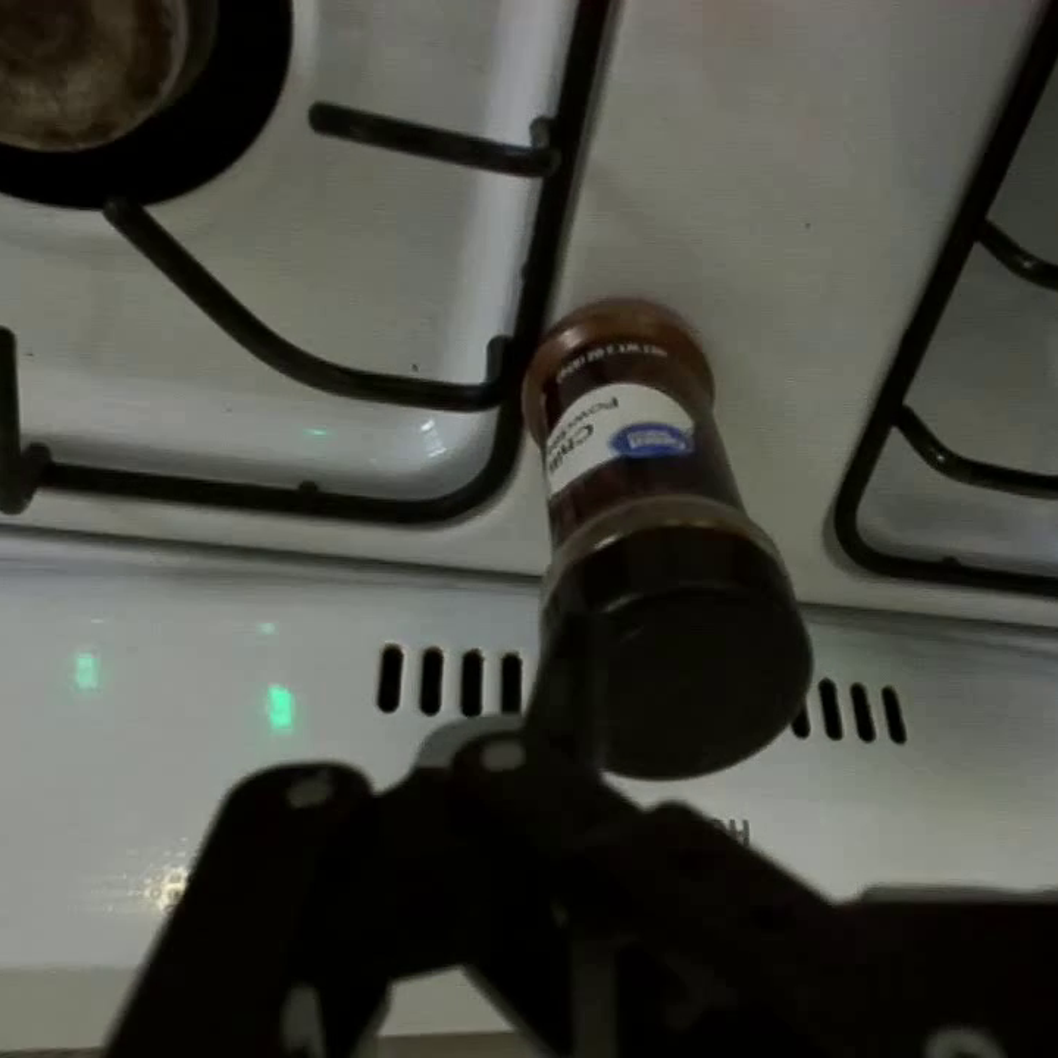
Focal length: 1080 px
1. How wide is the jar where the fingers would close on it?
[A] 3.8 cm [B] 7.7 cm
A
2. At what distance from the camera does the jar appear?
[A] 127.6 cm [B] 18.5 cm [C] 67.0 cm [D] 35.2 cm
B
